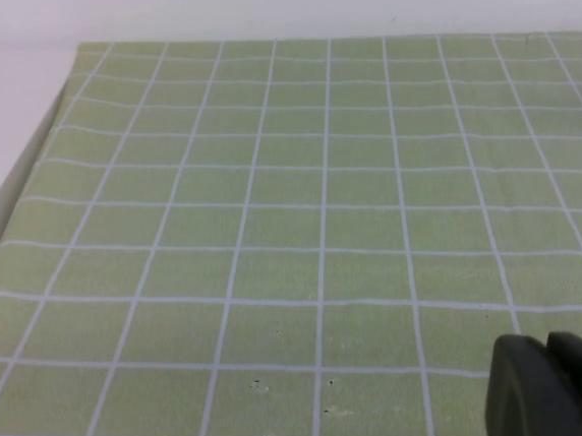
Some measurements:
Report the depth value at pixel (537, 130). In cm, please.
Depth: 45.3 cm.

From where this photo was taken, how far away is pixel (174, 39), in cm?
60.4 cm or so.

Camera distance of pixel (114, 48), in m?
About 0.594 m.

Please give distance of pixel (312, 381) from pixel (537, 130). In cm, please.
Approximately 27.3 cm.

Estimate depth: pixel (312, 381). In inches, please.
Pixel (312, 381) sits about 11.6 in away.

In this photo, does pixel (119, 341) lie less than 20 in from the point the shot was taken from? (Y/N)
Y

